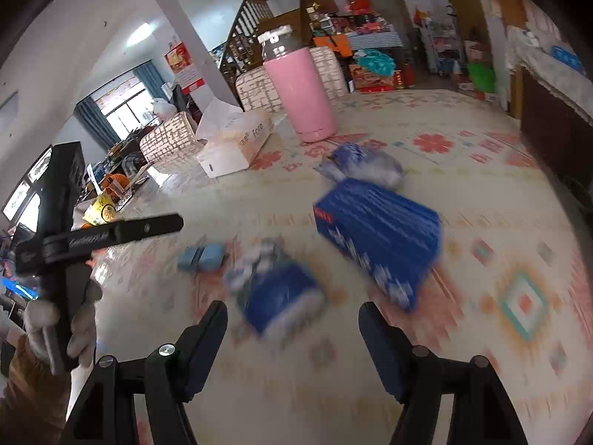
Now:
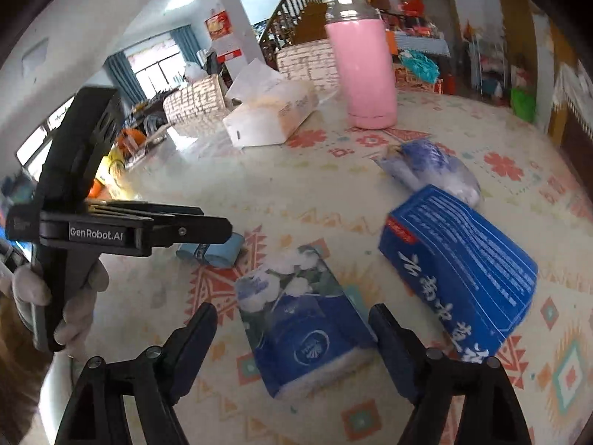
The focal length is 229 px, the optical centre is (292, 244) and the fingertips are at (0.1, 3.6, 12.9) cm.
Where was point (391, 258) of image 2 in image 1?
[327, 237]
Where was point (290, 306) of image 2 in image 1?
[259, 280]
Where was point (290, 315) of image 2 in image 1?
[259, 286]
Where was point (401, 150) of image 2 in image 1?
[332, 156]
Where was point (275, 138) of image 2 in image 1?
[240, 165]
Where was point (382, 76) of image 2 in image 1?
[315, 97]
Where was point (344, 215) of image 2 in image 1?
[296, 214]
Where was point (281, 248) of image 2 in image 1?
[252, 246]
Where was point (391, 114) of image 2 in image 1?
[330, 126]
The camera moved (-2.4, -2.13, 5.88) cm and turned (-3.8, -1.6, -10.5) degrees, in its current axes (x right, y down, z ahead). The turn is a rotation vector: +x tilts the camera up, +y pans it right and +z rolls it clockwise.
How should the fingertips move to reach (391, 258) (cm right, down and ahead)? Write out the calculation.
Match in image 1: (327, 237)
Lens distortion: too large to triangulate
Depth ≈ 13.1 cm
Right of the camera ≈ 6.0 cm
Down from the camera ≈ 0.9 cm
Offset = (right, down, depth) - fingertips = (6.0, 0.9, 13.1) - (0.1, 3.6, 12.9) = (5.9, -2.7, 0.2) cm
Between the fingers? no
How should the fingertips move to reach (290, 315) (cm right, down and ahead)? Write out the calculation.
Match in image 1: (259, 286)
Lens distortion: small
Without the rotation = (259, 286) rotated by (3.8, 1.6, 10.5) degrees = (260, 264)
Parallax in y = 264 - 315 = -51 px
Pixels from centre = 264 - 244 = 20 px
Depth = (focal length * move down - pixels from centre * move ahead) / parallax = (229 * (-2.13) - 20 * 5.88) / (-51) = (-487.77 - 117.6) / (-51) = -605.37 / (-51) = 11.9 cm
Right of the camera ≈ -0.1 cm
Down from the camera ≈ 3.9 cm
Offset = (right, down, depth) - fingertips = (-0.1, 3.9, 11.9) - (0.1, 3.6, 12.9) = (-0.2, 0.3, -1.0) cm
Between the fingers? yes
